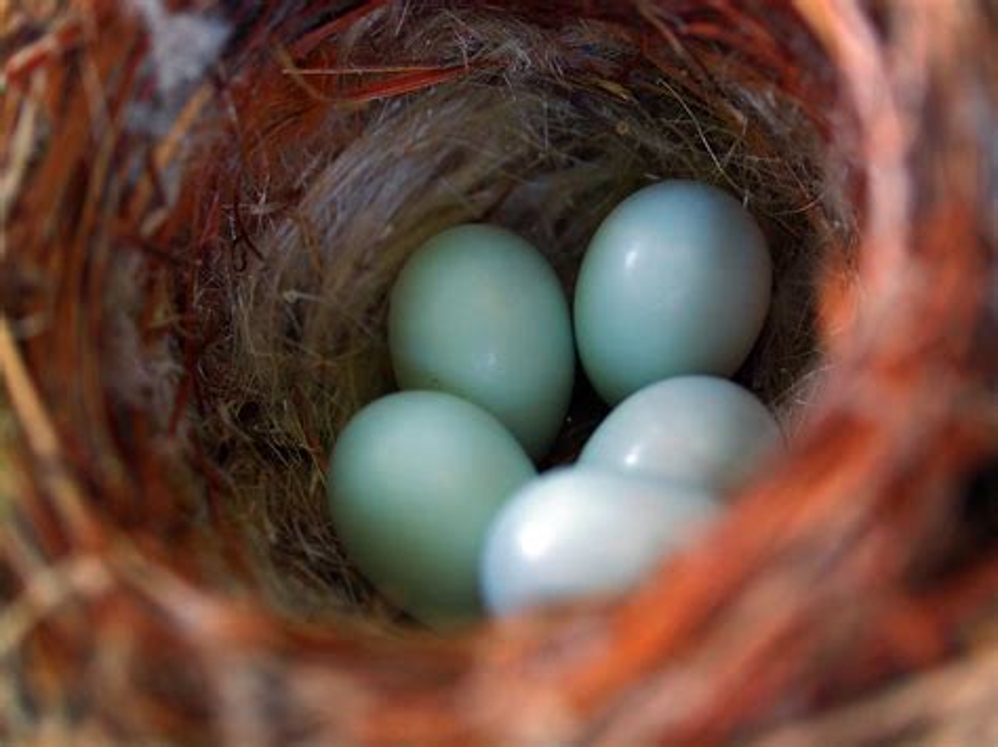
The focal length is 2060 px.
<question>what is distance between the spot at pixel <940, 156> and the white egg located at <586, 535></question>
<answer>I'd say 3.3cm.</answer>
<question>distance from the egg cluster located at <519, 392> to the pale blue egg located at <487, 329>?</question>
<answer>Somewhere around 0.6cm.</answer>
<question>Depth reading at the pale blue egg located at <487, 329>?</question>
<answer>The depth is 16.8cm.</answer>
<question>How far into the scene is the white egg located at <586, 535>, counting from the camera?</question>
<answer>13.6cm.</answer>
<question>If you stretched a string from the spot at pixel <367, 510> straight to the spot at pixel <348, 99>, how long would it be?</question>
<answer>I'd say 3.5cm.</answer>
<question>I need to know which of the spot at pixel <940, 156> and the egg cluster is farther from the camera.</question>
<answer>The egg cluster is farther.</answer>
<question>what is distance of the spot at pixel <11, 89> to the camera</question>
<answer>Somewhere near 14.4cm.</answer>
